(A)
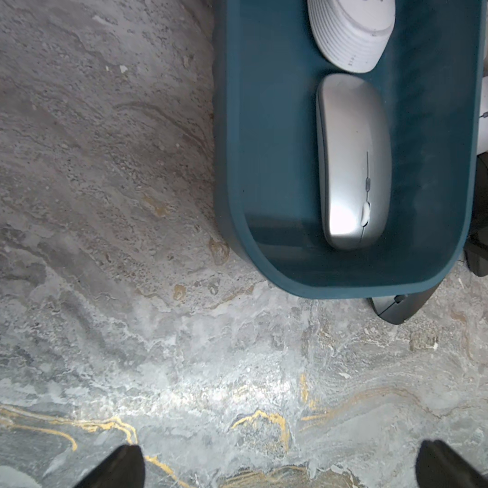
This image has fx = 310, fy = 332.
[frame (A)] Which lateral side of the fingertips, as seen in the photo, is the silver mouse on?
right
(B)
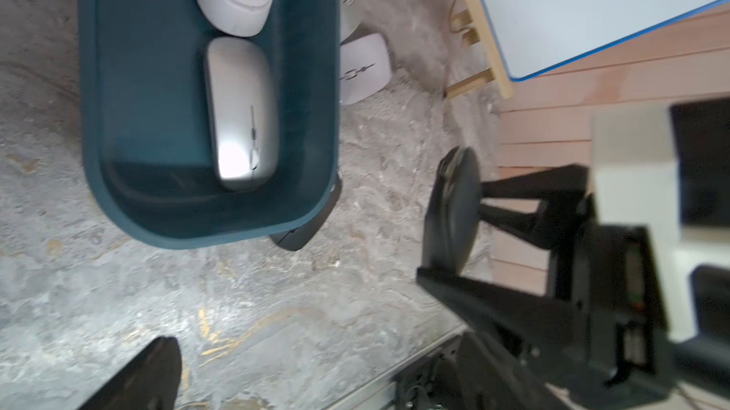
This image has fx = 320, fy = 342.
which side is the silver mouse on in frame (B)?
left
